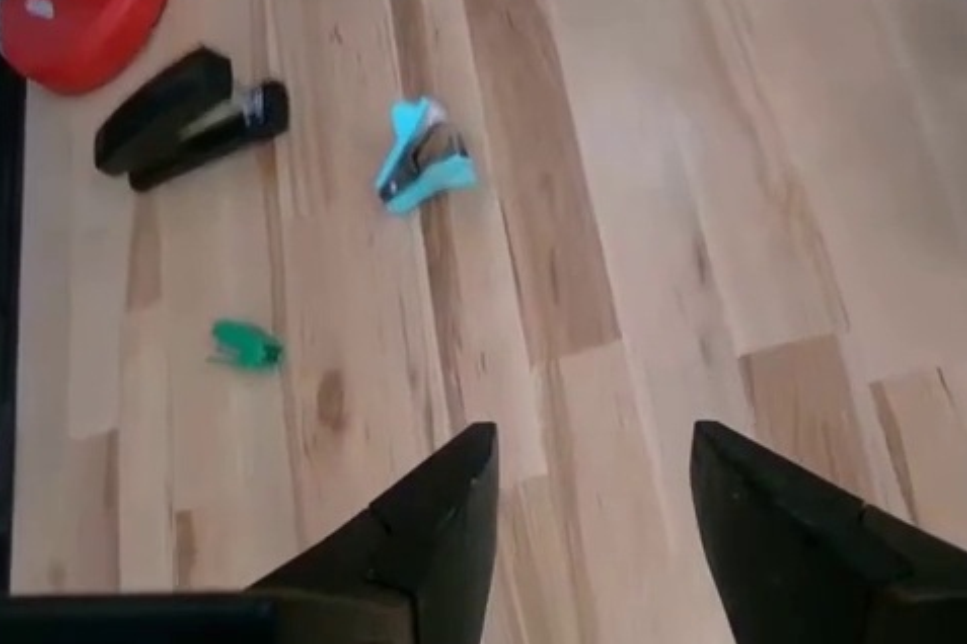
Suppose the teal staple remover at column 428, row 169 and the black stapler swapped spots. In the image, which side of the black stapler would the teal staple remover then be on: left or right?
Left.
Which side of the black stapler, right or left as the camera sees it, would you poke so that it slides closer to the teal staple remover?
Left.
